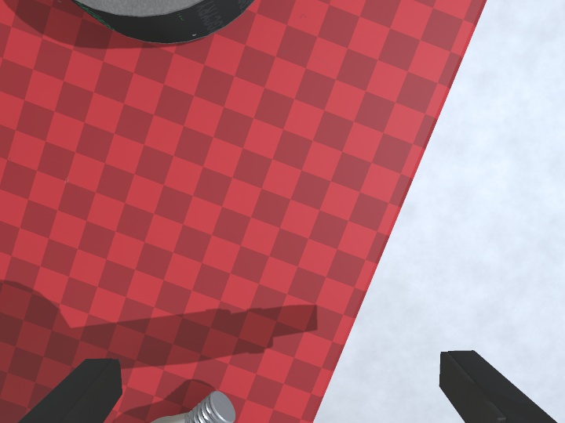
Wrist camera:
> What's the sideways correction so the jaws line up with pixel [52, 255]?
left: 9.1 cm
> What's the sideways correction so the jaws line up with pixel [202, 272]?
left: 3.1 cm
> What's the sideways correction so the jaws line up with pixel [209, 417]?
left: 2.6 cm
> how far is pixel [202, 272] in front of gripper along the direction its pointing
approximately 5.2 cm
> In gripper-forward terms, how far away is pixel [209, 417] from the tips?
approximately 3.2 cm
> Along the tool's pointing axis, how far past the tip is pixel [52, 255]?
approximately 5.3 cm
